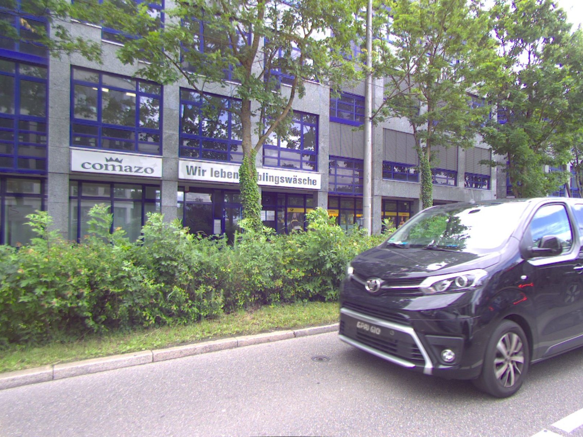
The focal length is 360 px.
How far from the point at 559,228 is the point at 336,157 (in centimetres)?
1511

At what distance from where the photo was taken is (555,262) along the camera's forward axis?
3823 mm

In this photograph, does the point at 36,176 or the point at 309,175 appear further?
the point at 309,175

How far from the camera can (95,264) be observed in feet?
14.3

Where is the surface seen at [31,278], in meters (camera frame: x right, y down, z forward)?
(-2.88, 0.64, 3.96)

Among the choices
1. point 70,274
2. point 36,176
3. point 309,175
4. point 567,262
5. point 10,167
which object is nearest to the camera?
point 567,262

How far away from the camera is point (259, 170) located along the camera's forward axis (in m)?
16.2

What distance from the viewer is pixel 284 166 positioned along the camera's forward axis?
1698cm

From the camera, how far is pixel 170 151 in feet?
47.0

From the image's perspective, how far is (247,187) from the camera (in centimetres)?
1150

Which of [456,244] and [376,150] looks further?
[376,150]

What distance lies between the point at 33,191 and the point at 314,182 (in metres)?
11.9

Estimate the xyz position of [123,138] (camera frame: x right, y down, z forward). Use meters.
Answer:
(-6.36, -2.91, 13.62)

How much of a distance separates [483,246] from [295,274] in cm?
290

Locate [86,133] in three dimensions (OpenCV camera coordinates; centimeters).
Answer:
(-740, -294, 1300)

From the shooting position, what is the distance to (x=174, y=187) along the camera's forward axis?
1750cm

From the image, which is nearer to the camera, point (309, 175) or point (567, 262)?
point (567, 262)

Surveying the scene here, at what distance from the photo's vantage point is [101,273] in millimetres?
4302

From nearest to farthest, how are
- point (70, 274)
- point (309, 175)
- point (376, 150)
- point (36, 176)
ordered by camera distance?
point (70, 274) < point (36, 176) < point (309, 175) < point (376, 150)

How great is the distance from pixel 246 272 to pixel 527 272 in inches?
153

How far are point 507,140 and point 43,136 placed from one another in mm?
20300

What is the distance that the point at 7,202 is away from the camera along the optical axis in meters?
14.6

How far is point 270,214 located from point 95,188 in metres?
8.50
